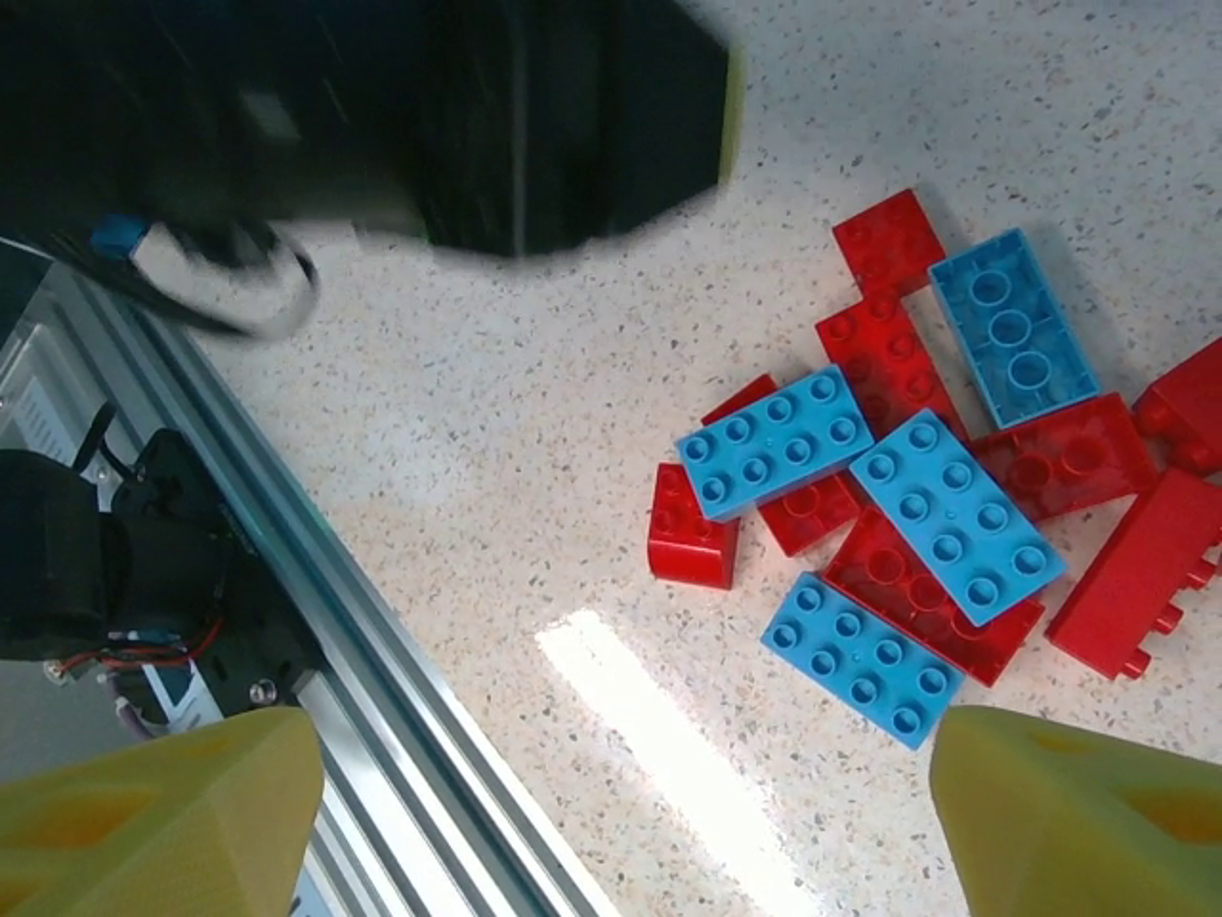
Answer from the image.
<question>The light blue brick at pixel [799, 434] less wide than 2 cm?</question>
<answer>Nope.</answer>
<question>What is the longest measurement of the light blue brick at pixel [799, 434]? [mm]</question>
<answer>62 mm.</answer>
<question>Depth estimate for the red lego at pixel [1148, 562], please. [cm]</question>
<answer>21.8 cm.</answer>
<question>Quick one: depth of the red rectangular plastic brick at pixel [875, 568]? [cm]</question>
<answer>26.2 cm.</answer>
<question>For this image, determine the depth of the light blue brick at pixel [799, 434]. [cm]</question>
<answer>25.8 cm.</answer>
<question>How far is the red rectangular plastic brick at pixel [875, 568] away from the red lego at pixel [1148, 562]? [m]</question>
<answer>0.080 m.</answer>
